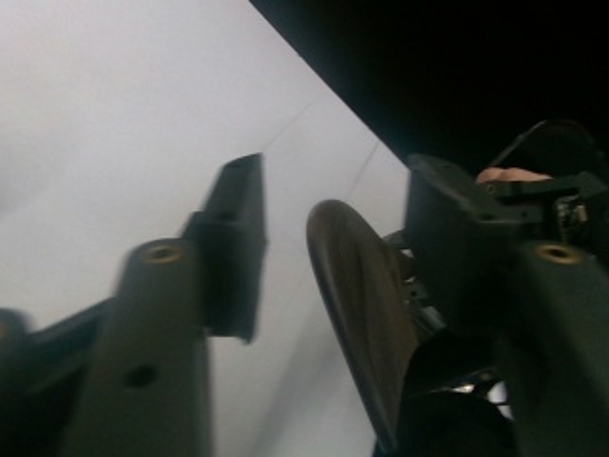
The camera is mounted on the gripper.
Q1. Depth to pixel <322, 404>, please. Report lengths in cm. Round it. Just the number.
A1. 28

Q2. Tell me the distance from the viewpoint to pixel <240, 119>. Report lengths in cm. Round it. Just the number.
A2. 37

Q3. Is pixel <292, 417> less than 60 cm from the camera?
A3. yes

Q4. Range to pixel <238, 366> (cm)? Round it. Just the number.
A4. 25

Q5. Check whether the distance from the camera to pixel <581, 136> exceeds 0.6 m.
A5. yes

